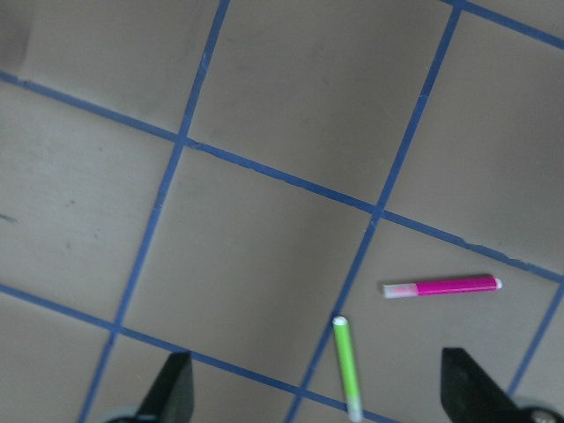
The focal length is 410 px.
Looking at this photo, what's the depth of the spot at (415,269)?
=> 18.8 in.
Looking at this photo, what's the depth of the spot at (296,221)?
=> 18.5 in.
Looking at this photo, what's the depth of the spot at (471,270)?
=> 18.8 in.
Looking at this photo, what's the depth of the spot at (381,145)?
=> 18.0 in.
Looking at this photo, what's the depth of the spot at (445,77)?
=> 17.6 in.
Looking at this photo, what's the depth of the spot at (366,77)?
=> 17.6 in.
